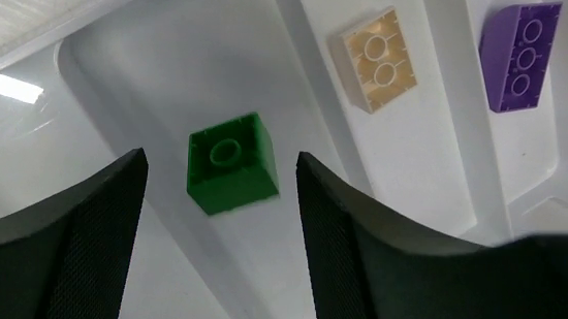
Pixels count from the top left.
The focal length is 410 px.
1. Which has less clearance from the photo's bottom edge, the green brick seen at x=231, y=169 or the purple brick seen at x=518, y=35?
the green brick
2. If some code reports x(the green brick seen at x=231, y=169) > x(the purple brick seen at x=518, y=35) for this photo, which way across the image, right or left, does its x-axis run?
left
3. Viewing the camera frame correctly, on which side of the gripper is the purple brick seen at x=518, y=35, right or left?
right
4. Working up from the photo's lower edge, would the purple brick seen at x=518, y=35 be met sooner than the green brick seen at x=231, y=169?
no
